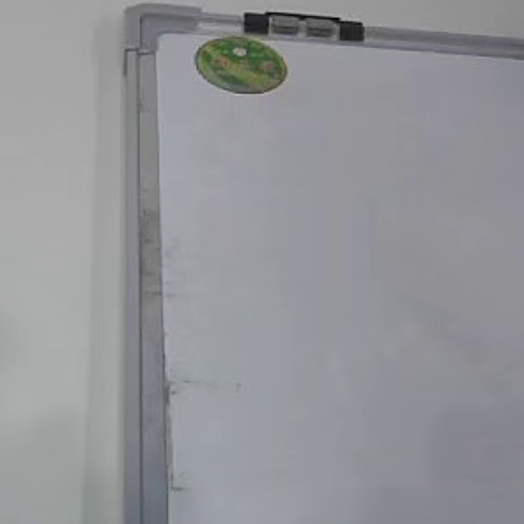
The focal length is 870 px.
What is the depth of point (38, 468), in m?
0.323
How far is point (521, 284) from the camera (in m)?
0.405
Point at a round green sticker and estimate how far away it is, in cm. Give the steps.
Pixel: (239, 64)
Opposite edges: (197, 65), (285, 65)
Apparent span = 285 - 197 = 88 px
Actual span: about 4.9 cm
Distance = focal length * actual span / apparent span = 870 * 4.9 / 88 = 48.4 cm
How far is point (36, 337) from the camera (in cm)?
36.0
